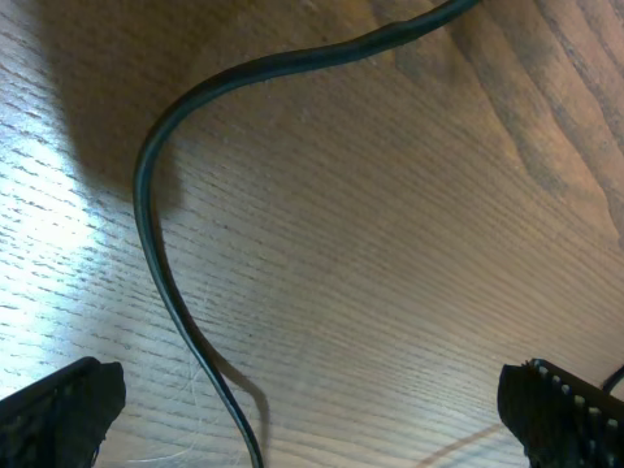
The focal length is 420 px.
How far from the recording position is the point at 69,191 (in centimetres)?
12.4

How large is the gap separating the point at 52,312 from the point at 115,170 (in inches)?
2.18

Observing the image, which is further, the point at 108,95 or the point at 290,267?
the point at 290,267

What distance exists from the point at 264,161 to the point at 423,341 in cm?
12.1

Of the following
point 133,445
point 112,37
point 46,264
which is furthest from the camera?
point 133,445

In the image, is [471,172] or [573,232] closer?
[471,172]

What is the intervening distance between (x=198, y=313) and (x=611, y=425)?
12.8 cm

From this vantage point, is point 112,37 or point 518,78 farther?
point 518,78

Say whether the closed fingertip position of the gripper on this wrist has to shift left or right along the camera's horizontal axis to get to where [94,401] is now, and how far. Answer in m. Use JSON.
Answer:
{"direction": "left", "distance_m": 0.047}

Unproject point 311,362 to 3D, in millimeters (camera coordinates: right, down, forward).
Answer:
(0, 57, 186)

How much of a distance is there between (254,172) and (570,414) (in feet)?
0.342

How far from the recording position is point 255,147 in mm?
133

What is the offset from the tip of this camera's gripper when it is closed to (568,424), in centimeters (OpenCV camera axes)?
(4.8, 0.2, -1.7)

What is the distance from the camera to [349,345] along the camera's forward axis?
18.8 centimetres

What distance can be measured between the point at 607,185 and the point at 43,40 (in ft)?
0.716

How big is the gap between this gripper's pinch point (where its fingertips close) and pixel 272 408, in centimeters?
11.0

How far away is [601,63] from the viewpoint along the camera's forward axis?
0.155m

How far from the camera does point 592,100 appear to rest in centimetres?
16.3

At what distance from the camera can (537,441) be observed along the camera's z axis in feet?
0.289

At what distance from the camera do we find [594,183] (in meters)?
0.185

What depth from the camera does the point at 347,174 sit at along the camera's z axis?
0.147 m

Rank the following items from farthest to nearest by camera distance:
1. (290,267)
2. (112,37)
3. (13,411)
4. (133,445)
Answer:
(133,445)
(290,267)
(112,37)
(13,411)

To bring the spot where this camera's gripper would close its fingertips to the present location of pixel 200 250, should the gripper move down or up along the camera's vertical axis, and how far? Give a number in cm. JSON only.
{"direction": "up", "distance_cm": 2.8}

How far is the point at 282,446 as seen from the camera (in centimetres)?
21.0

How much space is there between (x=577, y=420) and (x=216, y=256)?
112mm

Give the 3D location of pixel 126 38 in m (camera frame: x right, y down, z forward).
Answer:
(-0.048, -0.051, 0.110)

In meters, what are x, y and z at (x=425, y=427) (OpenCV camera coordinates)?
(0.065, 0.110, 0.239)
